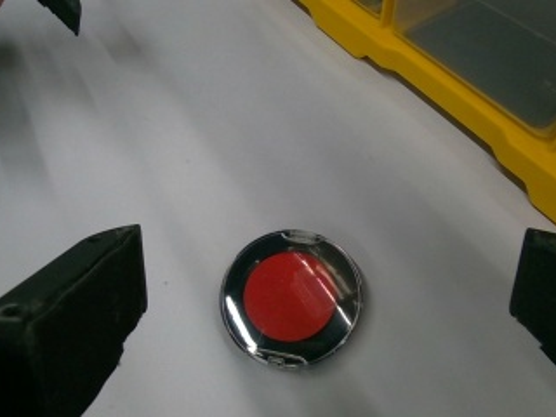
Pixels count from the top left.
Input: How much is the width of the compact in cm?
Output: 5.9 centimetres
